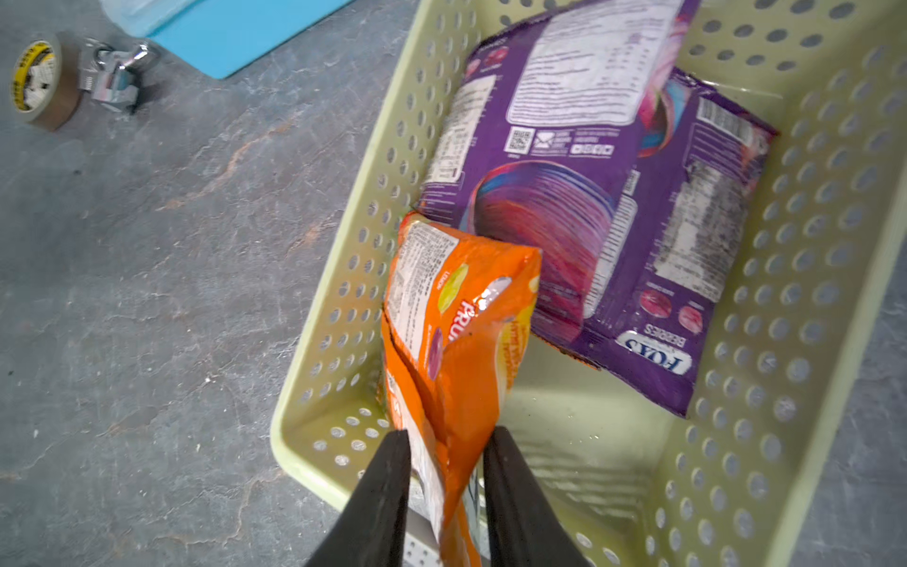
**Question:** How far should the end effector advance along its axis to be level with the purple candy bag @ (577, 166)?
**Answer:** 8.1 centimetres

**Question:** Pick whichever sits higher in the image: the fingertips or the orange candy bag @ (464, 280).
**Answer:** The orange candy bag @ (464, 280)

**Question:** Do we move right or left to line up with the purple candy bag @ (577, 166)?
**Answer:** Right

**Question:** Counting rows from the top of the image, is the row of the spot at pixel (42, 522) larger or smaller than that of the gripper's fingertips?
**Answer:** Larger

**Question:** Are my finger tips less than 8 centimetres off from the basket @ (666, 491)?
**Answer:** No

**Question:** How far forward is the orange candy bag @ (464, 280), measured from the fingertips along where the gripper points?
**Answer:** 3.4 centimetres

